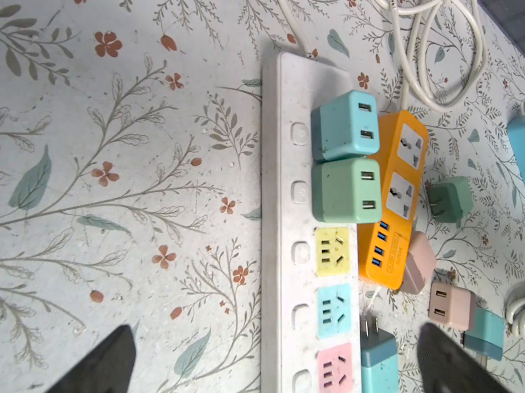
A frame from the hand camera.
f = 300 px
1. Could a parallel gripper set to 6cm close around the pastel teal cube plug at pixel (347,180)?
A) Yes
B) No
A
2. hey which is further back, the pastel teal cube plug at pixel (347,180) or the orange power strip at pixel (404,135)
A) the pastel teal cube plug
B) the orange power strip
B
